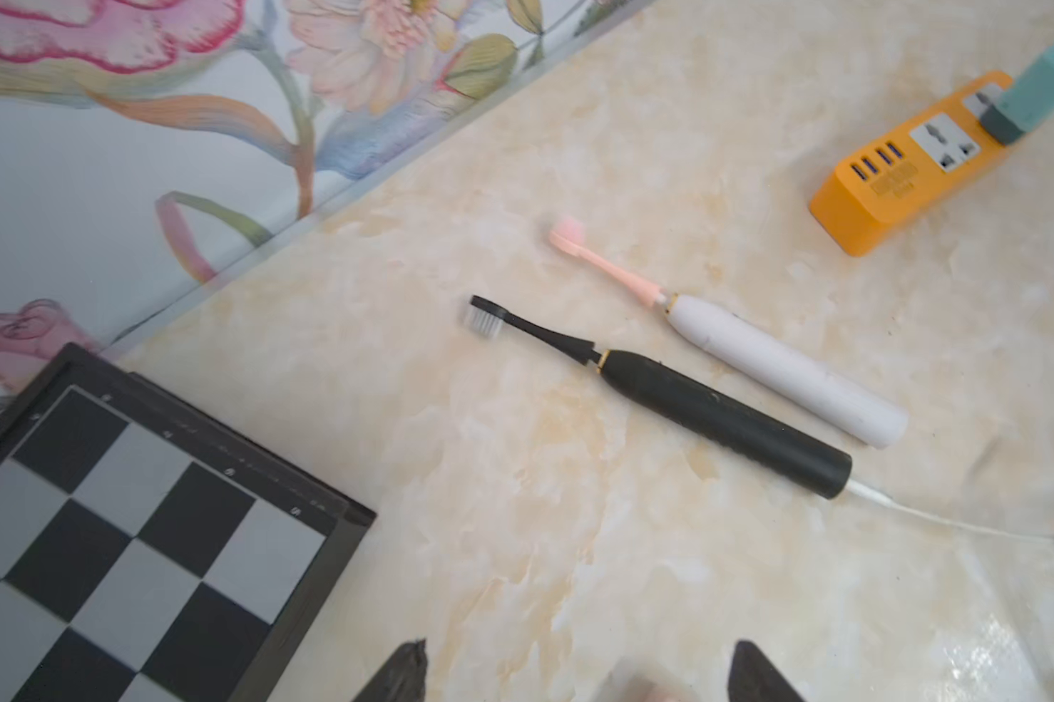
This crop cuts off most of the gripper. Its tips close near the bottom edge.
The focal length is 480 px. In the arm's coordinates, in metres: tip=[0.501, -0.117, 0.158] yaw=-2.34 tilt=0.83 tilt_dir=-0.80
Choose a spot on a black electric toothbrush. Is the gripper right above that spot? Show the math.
Black electric toothbrush: pixel (817, 466)
Spot straight below the gripper: (571, 626)
Offset right in the image ≈ 0.123 m
Offset up in the image ≈ 0.069 m
Image right, in the arm's axes = (cos(yaw), sin(yaw)) = (cos(-2.34), sin(-2.34)) = (-0.696, -0.718)
Image up, in the arm's axes = (-sin(yaw), cos(yaw)) = (0.718, -0.696)
Move = offset right × image right + offset up × image up = 0.123 × (-0.696, -0.718) + 0.069 × (0.718, -0.696) = (-0.036, -0.136) m
Target = tip + move = (0.501, -0.117) + (-0.036, -0.136) = (0.465, -0.253) m
Length of the move = √((-0.036)² + (-0.136)²) = 0.141 m
Lined up (within 0.02 m)? 0.141 ≥ 0.02, so no
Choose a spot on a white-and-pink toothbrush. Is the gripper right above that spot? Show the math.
White-and-pink toothbrush: pixel (741, 344)
Spot straight below the gripper: (571, 626)
Offset right in the image ≈ 0.093 m
Offset up in the image ≈ 0.133 m
Image right, in the arm's axes = (cos(yaw), sin(yaw)) = (cos(-2.34), sin(-2.34)) = (-0.696, -0.718)
Image up, in the arm's axes = (-sin(yaw), cos(yaw)) = (0.718, -0.696)
Move = offset right × image right + offset up × image up = 0.093 × (-0.696, -0.718) + 0.133 × (0.718, -0.696) = (0.031, -0.159) m
Target = tip + move = (0.501, -0.117) + (0.031, -0.159) = (0.532, -0.276) m
Length of the move = √(0.031² + (-0.159)²) = 0.162 m
Lined up (within 0.02 m)? 0.162 ≥ 0.02, so no
